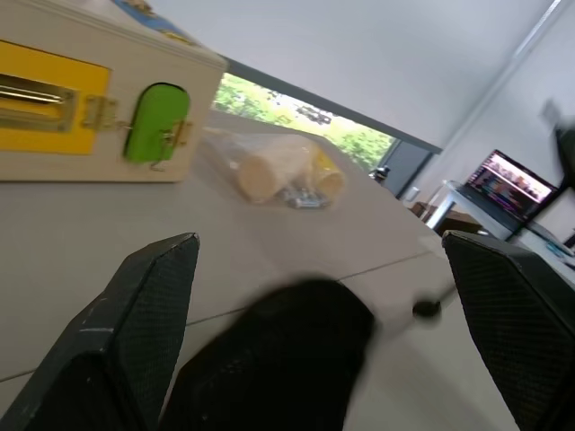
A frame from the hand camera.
1. how much behind pixel (533,417) is pixel (127,173)
Measure in m. Leave out the unit.
0.242
2. depth of pixel (452,208)
Measure in m. Leave out the unit.
1.412
3. Which one is more in the foreground, pixel (346,118) or pixel (163,176)?
pixel (163,176)
4. Calculate the distance from pixel (346,118) to pixel (255,209). Measure in m. Leave out the unit.
0.709
5. how far is it pixel (163,176) to pixel (452,208)
Measure in m. Leave out the unit.
1.324
